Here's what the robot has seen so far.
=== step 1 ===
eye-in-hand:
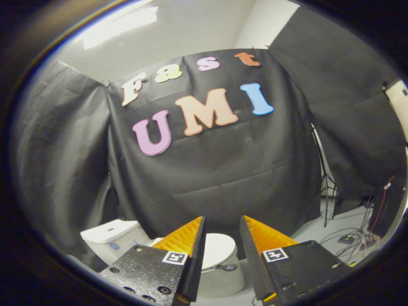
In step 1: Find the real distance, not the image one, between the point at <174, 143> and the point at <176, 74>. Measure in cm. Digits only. 66.1
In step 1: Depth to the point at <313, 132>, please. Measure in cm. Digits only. 81.9
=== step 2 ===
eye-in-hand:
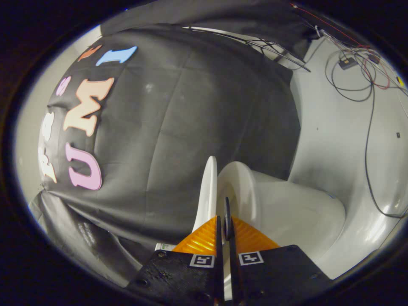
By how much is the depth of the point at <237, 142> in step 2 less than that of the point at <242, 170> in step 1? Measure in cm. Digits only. 21.6
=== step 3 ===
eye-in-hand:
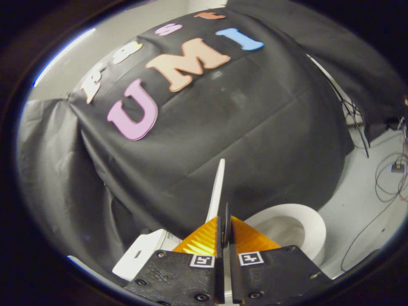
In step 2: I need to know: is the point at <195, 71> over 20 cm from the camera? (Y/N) Y
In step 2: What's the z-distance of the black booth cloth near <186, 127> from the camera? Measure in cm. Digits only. 54.7
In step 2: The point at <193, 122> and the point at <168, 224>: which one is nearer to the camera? point at <193, 122>
